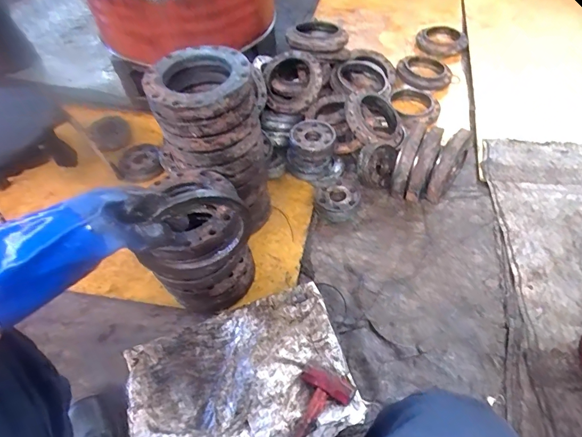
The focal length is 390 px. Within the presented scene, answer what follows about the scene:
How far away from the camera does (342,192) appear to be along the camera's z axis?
3.355ft

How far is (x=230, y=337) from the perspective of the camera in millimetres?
834

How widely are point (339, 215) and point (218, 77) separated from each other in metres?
0.425

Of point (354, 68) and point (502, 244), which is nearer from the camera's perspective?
point (502, 244)

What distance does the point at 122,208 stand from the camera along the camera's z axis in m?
0.445

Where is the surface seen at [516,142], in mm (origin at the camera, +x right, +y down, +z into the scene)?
(676, -227, 1148)

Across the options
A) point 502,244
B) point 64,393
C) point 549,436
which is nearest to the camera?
point 64,393

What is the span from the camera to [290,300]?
83.6 cm

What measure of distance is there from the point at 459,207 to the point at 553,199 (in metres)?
0.244

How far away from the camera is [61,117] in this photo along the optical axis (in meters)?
1.046

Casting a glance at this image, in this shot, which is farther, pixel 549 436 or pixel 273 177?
pixel 273 177

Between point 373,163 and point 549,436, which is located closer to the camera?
point 549,436

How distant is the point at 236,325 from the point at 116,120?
0.780 meters

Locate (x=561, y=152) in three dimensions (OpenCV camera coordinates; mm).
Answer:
(792, -192, 1116)

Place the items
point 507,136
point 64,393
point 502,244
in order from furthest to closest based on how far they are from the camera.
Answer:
point 507,136
point 502,244
point 64,393

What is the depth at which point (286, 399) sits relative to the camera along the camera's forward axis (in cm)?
74.4

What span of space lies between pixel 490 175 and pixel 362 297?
20.90 inches

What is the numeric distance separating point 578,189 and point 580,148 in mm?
180

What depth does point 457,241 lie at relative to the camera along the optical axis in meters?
0.943

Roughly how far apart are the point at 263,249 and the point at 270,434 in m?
0.408

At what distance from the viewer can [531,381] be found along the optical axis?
29.26 inches

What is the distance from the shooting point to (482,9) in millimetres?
1637

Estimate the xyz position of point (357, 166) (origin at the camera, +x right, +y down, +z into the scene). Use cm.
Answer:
(17.8, -13.8, 103.5)
